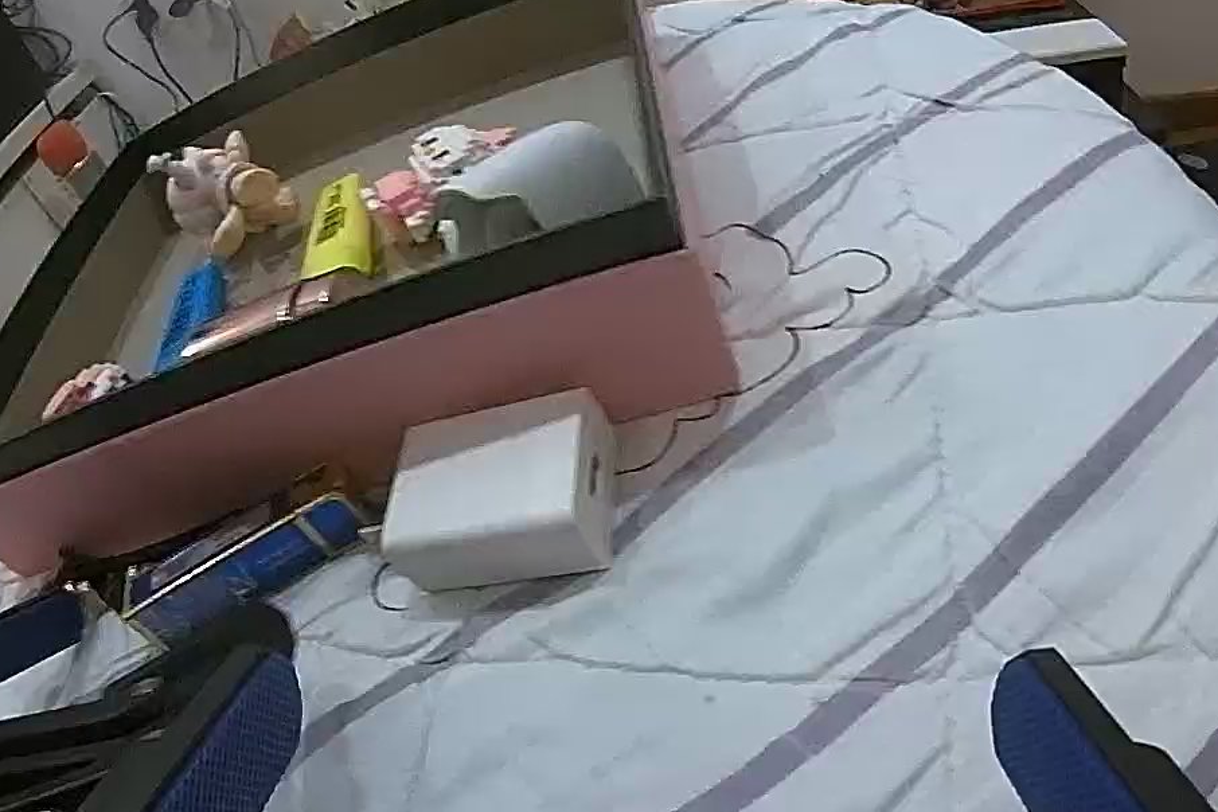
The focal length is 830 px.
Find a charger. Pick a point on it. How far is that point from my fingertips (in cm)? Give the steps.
Where the fingertips would meet: at (647, 651), depth ≈ 12.9 cm
Charger: at (510, 490), depth ≈ 18.2 cm
Forward = object depth − fingertip depth = 18.2 − 12.9 = 5.3 cm
Right of the fingertips ≈ -3.0 cm
Down from the fingertips ≈ -2.1 cm
Straight-line distance = √(forward² + right² + down²) = √(5.3² + (-3.0)² + (-2.1)²) = 6.4 cm
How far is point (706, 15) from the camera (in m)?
0.361
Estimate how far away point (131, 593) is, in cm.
20.5
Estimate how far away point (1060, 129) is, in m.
0.236
